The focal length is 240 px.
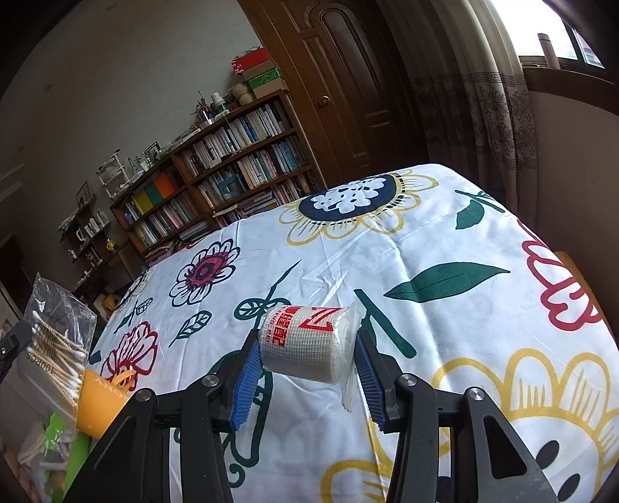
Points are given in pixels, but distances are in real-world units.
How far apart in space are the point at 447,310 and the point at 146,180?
1.961 m

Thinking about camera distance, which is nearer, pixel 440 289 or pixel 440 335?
pixel 440 335

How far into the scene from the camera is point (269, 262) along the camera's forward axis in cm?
29.8

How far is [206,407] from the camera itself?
0.204ft

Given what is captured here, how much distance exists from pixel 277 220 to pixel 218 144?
1287 mm

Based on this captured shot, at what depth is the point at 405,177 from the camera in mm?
334

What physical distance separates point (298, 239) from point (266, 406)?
0.702ft

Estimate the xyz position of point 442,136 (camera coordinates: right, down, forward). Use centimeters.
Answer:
(77.2, -80.8, 108.4)

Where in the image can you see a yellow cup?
[101, 402]

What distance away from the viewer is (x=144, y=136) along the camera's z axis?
1261mm

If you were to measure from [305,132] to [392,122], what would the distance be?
1.984ft

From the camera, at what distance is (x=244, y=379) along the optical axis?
0.083m

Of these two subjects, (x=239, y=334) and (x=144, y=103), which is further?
(x=144, y=103)

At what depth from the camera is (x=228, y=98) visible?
117.1cm

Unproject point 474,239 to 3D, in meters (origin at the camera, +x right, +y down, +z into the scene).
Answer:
(0.161, -0.032, 0.193)

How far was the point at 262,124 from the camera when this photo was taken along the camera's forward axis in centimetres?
122.3

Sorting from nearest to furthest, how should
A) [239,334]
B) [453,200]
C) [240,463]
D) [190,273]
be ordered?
[240,463]
[239,334]
[453,200]
[190,273]

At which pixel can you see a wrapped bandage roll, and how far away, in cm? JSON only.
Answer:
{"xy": [310, 341], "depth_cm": 9.8}

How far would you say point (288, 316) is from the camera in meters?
0.110
